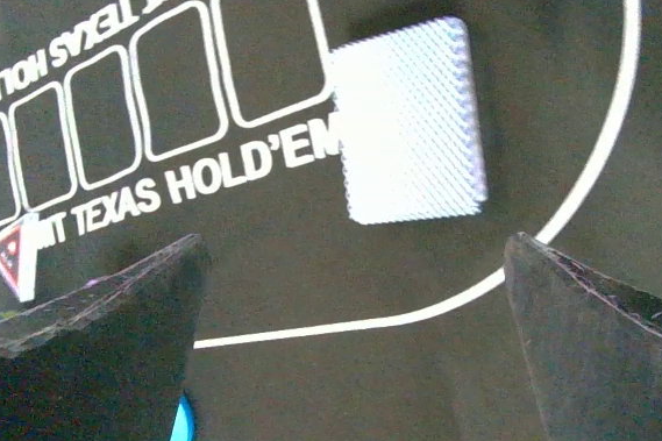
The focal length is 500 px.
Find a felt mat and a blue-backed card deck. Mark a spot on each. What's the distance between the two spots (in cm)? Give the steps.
Felt mat: at (557, 21), depth ≈ 22.3 cm
Blue-backed card deck: at (406, 119), depth ≈ 24.2 cm
Gap in the image plane ≈ 7.8 cm
Depth gap = 24.2 - 22.3 = 1.9 cm
Straight-line distance = sqrt(gap in the image plane^2 + depth gap^2) = sqrt(7.8^2 + 1.9^2) = 8.0 cm
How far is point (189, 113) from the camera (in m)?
0.326
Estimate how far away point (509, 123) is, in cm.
23.3
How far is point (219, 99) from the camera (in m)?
0.315
